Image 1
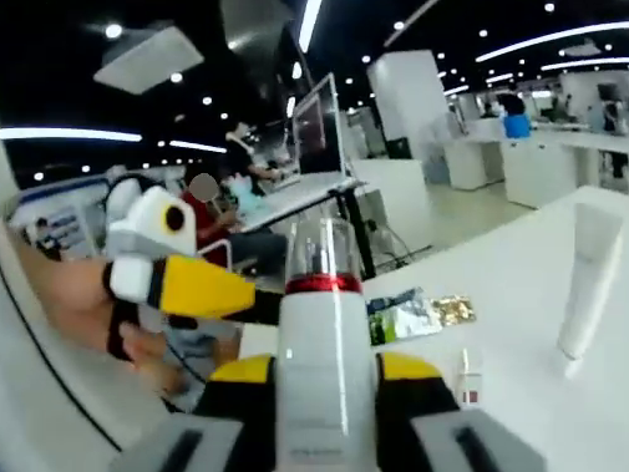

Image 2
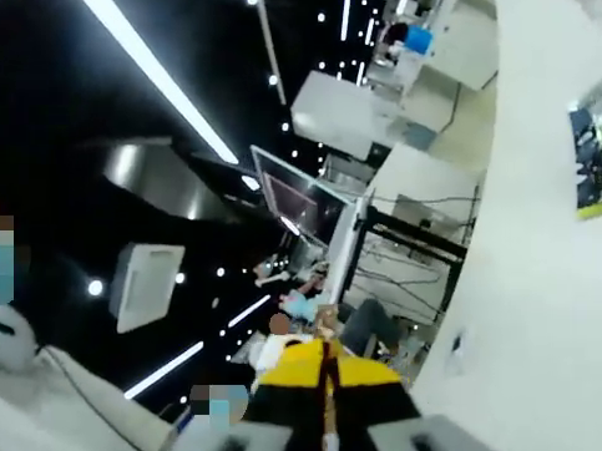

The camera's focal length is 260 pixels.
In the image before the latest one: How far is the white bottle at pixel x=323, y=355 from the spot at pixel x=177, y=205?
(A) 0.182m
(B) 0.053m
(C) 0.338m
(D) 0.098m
(A)
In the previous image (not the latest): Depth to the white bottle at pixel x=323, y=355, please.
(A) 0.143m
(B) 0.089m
(B)
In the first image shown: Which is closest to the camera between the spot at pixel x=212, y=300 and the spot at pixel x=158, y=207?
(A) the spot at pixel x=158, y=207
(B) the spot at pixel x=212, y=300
(B)
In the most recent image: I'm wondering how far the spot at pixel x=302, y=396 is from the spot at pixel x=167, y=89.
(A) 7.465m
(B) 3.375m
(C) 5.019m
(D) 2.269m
(D)
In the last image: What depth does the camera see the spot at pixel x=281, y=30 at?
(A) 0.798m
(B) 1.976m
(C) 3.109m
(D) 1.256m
(C)
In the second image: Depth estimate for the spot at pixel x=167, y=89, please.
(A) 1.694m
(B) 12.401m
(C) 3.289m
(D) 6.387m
(A)
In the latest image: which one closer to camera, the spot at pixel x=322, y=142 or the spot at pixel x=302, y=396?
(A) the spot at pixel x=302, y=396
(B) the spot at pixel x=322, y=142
(A)
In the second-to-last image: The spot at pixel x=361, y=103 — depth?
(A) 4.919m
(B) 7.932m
(A)
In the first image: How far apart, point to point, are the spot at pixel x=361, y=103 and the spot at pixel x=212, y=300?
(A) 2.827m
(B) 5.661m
(B)
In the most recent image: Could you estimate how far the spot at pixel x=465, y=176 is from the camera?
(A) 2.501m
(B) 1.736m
(B)
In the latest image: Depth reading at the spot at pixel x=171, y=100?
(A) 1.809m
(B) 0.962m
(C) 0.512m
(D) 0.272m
(A)
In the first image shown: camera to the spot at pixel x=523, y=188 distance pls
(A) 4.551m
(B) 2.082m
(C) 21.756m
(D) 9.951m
(B)
